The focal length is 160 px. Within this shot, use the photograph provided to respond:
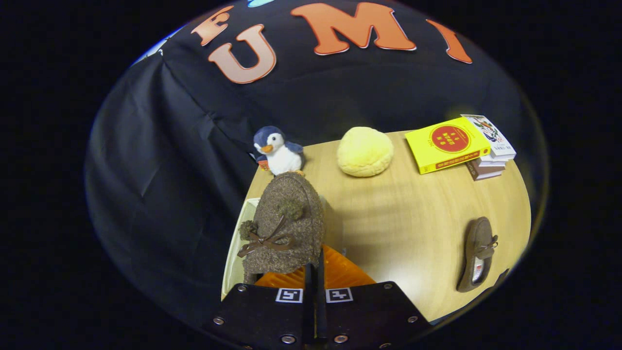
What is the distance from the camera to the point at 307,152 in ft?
2.121

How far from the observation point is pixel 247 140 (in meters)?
0.836

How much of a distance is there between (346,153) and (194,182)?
829 millimetres

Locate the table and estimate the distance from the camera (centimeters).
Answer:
[413,213], 34.8 centimeters

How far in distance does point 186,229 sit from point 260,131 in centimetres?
70.6

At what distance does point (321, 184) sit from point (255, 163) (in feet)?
1.997

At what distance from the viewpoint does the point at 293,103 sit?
1.999 feet

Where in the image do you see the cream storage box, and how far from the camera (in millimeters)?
[232,264], 255 millimeters

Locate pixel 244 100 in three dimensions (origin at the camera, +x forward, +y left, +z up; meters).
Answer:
(0.624, 0.343, 0.450)

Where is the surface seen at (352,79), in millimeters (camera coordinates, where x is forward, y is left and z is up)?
(459, -136, 429)

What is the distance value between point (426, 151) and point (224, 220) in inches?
42.84

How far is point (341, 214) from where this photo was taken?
42.4cm

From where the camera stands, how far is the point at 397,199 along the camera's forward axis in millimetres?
391

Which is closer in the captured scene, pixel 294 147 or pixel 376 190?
pixel 376 190

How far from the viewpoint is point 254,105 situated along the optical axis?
64.5 cm

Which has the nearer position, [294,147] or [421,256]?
[421,256]

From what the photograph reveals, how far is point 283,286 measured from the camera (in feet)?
0.252

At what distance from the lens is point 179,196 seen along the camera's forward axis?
603mm

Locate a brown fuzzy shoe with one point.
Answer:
(284,229)
